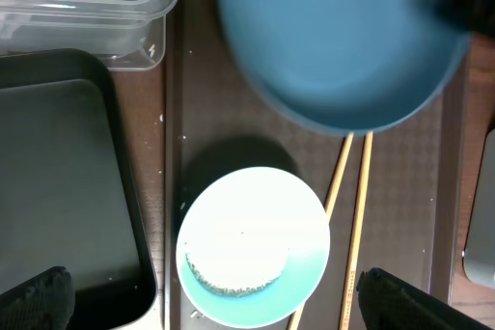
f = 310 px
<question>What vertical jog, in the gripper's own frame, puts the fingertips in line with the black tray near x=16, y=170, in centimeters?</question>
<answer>2.4 centimeters down</answer>
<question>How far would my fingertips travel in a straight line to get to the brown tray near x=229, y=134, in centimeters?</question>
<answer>18.4 centimeters</answer>
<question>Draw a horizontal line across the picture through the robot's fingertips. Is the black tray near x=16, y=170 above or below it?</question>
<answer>above</answer>
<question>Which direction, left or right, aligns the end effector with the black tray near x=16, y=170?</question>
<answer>left</answer>
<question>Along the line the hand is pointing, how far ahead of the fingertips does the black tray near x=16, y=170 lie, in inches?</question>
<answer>5.2 inches</answer>
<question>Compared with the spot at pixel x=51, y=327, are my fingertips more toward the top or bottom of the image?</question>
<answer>top</answer>
